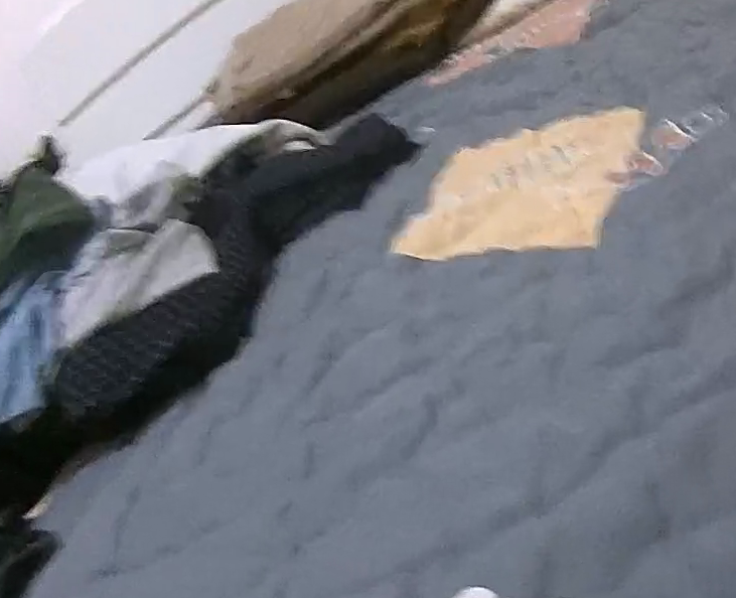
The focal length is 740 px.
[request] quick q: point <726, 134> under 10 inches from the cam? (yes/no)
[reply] no
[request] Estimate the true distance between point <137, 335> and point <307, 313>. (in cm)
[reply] Estimated: 15.6 centimeters.
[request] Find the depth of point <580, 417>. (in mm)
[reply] It's roughly 301 millimeters from the lens.
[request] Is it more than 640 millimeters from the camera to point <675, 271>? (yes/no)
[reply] no
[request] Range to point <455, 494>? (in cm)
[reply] 30.9 centimeters from the camera.
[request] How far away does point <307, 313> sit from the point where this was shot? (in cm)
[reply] Roughly 58.6 centimeters from the viewpoint.
